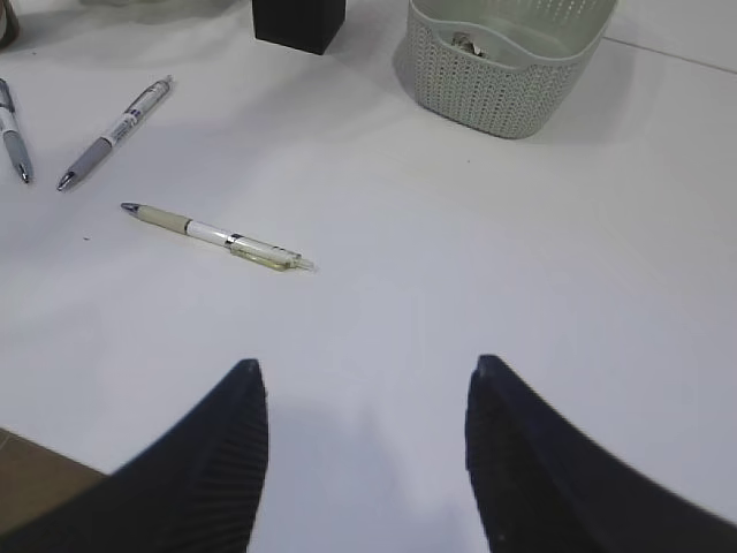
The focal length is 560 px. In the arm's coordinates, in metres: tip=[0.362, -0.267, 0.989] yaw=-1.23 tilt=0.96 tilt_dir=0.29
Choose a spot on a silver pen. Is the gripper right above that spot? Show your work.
Silver pen: at (100, 149)
Going straight down, the gripper lands at: (330, 505)
Offset right in the picture ≈ -0.184 m
Offset up in the picture ≈ 0.262 m
Picture right, in the arm's axes = (cos(yaw), sin(yaw)) = (cos(-1.23), sin(-1.23)) = (0.334, -0.942)
Picture up, in the arm's axes = (-sin(yaw), cos(yaw)) = (0.942, 0.334)
Move = offset right * picture right + offset up * picture up = -0.184 * (0.334, -0.942) + 0.262 * (0.942, 0.334) = (0.185, 0.261) m
New position = tip + move = (0.362, -0.267) + (0.185, 0.261) = (0.547, -0.006) m
Distance to move = sqrt(0.185^2 + 0.261^2) = 0.320 m
Lined up (within 0.02 m)? 0.320 >= 0.02, so no
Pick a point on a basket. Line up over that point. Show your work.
Basket: at (546, 63)
Going straight down, the gripper lands at: (330, 505)
Offset right in the picture ≈ 0.151 m
Offset up in the picture ≈ 0.291 m
Picture right, in the arm's axes = (cos(yaw), sin(yaw)) = (cos(-1.23), sin(-1.23)) = (0.334, -0.942)
Picture up, in the arm's axes = (-sin(yaw), cos(yaw)) = (0.942, 0.334)
Move = offset right * picture right + offset up * picture up = 0.151 * (0.334, -0.942) + 0.291 * (0.942, 0.334) = (0.325, -0.045) m
New position = tip + move = (0.362, -0.267) + (0.325, -0.045) = (0.687, -0.312) m
Distance to move = sqrt(0.325^2 + (-0.045)^2) = 0.328 m
Lined up already (within 0.02 m)? 0.328 >= 0.02, so no
